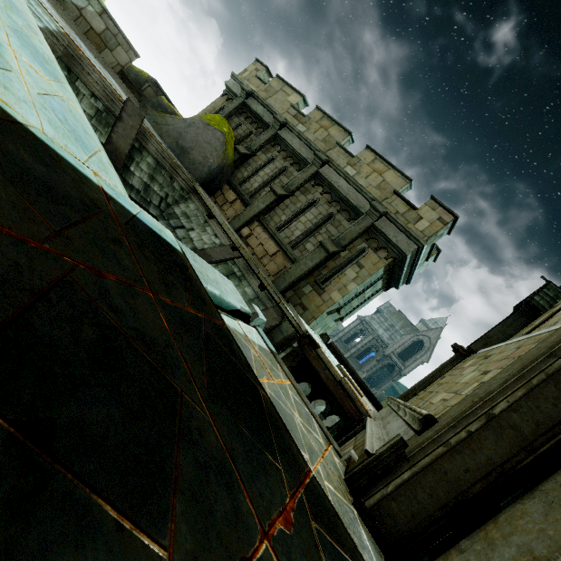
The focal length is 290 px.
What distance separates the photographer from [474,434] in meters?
3.12

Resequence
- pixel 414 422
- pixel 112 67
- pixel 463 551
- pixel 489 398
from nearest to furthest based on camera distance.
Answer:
1. pixel 463 551
2. pixel 489 398
3. pixel 414 422
4. pixel 112 67

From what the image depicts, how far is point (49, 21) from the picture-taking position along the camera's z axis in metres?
6.57

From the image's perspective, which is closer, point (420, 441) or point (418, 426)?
point (420, 441)

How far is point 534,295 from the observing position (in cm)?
1012

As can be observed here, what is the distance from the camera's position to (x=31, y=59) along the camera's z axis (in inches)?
97.4

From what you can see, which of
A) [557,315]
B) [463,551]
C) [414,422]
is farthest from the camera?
[557,315]

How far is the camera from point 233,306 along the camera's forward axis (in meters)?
4.64

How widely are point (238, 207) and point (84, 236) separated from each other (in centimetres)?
1216

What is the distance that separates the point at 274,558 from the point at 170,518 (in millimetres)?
469

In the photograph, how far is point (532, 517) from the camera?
4.42 feet

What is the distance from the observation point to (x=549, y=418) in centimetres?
299

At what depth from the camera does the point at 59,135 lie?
1.84 meters

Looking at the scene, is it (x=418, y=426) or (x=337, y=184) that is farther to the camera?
(x=337, y=184)

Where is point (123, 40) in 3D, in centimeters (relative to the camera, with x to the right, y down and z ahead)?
(-550, -843, 1025)

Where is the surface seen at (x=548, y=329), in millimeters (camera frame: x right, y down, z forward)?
(5577, 1016, 6009)

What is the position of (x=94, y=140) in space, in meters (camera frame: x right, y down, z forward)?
(-1.59, -1.20, 2.50)

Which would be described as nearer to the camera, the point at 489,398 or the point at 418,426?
the point at 489,398

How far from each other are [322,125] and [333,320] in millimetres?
8786

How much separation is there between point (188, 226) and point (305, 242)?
4.51 m

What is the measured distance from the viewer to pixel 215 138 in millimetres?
12466

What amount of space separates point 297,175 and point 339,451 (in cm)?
1095

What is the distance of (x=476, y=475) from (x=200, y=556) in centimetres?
347
